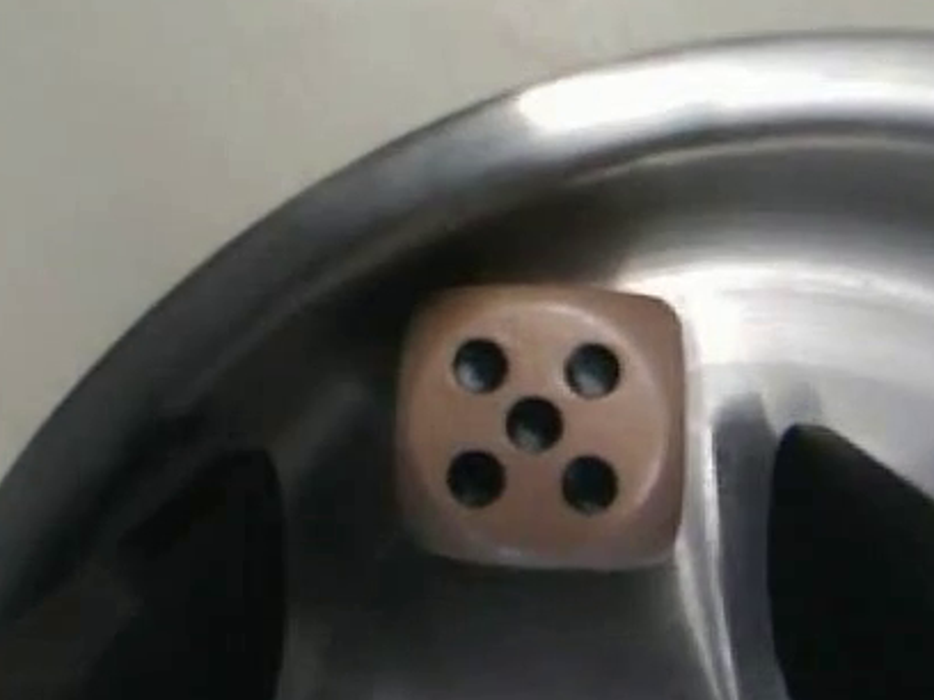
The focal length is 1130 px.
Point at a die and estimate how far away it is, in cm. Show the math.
Location: (541, 394)
Edge pixels: (397, 427), (683, 427)
Apparent size = 683 − 397 = 286 px
Actual size ≈ 3.0 cm
Distance from the camera = focal length × actual size / apparent size = 1130 × 3.0 / 286 = 11.9 cm
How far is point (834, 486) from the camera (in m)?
0.101
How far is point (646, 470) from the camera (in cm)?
11.4
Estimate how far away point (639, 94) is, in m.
0.102
